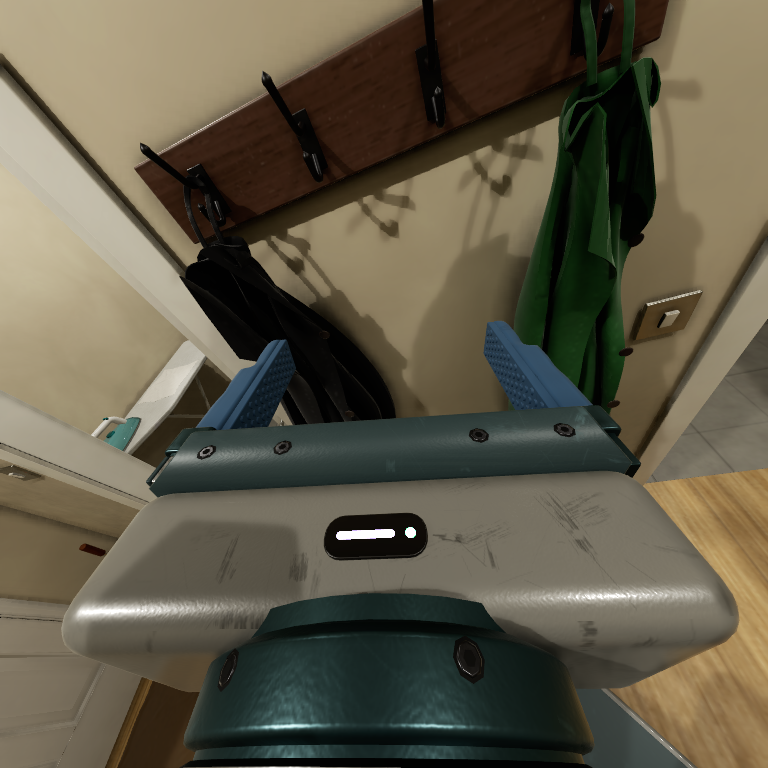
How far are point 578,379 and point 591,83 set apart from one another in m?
0.354

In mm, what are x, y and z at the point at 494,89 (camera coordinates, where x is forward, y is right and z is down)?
(309, 121, -323)

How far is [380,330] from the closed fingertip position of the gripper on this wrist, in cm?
41.0

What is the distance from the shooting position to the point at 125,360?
1.823 meters

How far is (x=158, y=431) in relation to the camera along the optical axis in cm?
191.6

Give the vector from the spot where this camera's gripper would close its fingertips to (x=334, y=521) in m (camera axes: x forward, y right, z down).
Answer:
(-0.108, -0.011, 0.048)

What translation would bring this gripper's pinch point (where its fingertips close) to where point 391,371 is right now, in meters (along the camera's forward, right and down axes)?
(0.483, 0.016, -0.007)

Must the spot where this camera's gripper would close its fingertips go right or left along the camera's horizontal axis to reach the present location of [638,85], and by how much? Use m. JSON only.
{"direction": "right", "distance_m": 0.215}

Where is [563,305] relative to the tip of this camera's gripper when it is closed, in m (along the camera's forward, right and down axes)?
(0.227, 0.246, -0.086)

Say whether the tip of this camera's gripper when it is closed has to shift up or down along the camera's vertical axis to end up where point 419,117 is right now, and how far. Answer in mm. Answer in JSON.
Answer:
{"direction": "up", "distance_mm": 285}

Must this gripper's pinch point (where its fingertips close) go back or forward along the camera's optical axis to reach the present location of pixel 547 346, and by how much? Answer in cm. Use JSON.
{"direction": "forward", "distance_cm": 28.1}

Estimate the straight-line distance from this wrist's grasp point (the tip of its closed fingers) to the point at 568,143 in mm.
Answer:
287

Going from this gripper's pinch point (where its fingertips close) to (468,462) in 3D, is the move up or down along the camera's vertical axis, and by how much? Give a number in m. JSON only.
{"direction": "down", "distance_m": 0.040}

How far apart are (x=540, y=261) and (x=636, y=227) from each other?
11.7cm

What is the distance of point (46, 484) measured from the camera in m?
1.074

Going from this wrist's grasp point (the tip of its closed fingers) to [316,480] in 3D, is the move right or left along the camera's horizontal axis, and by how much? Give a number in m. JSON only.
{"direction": "left", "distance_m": 0.017}

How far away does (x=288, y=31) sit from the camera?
29.1 cm

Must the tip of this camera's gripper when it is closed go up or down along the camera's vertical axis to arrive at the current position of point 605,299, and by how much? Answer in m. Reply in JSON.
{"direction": "up", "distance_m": 0.089}

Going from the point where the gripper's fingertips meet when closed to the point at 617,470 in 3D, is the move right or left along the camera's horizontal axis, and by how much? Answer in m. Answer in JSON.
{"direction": "right", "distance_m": 0.050}
